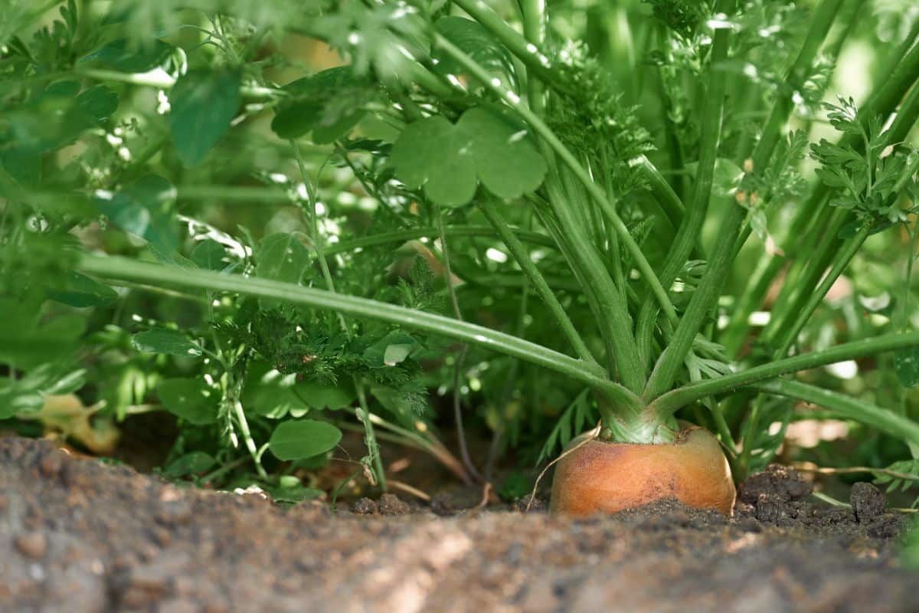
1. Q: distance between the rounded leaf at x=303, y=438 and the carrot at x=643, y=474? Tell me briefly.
The distance is about 0.084 m.
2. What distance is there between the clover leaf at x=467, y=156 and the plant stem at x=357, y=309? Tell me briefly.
Straight line: 0.043 m.
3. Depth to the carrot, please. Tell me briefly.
Looks like 0.313 m.
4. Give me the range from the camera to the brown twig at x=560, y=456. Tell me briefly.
Approximately 0.329 m.
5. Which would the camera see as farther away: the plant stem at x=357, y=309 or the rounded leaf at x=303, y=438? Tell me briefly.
The rounded leaf is deeper.
